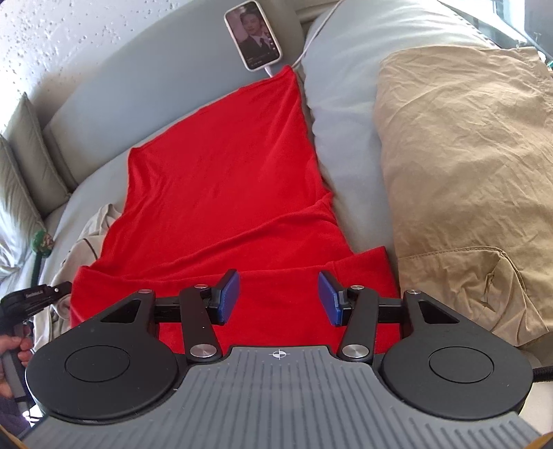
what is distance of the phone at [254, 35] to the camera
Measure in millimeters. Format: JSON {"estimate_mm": 436}
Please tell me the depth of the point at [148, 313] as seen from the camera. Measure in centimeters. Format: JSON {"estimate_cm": 7.3}
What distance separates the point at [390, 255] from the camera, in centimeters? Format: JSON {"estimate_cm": 19.0}
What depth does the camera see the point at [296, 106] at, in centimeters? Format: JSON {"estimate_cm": 38.0}
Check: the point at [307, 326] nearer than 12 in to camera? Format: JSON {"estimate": true}
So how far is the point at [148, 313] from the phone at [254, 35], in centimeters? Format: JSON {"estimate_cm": 55.0}
